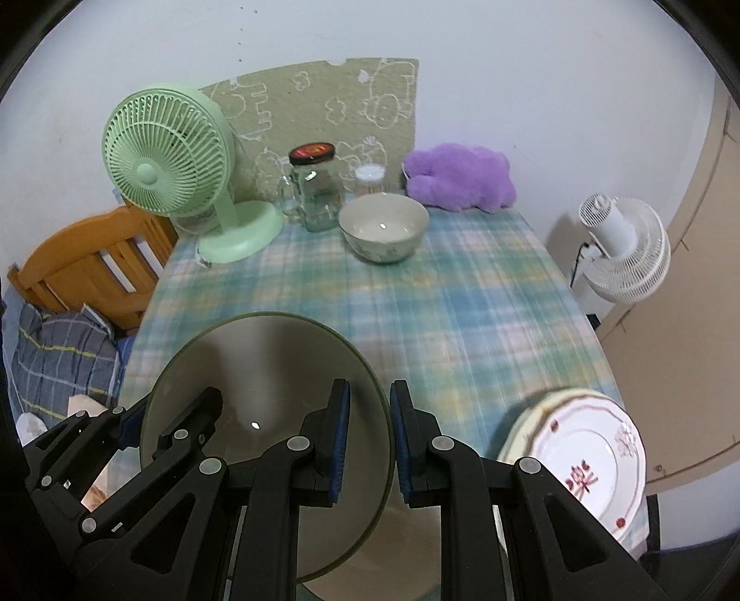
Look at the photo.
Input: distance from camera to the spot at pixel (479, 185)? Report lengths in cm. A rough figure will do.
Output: I'd estimate 45 cm.
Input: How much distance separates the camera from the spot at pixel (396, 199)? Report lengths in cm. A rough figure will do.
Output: About 40 cm.
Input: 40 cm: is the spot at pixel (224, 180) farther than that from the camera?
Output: Nope
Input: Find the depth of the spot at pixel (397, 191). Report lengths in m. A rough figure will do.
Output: 0.53 m, roughly.
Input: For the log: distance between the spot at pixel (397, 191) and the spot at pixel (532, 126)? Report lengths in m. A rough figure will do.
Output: ~0.34 m
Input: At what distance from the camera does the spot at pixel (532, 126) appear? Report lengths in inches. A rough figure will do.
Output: About 17 in.
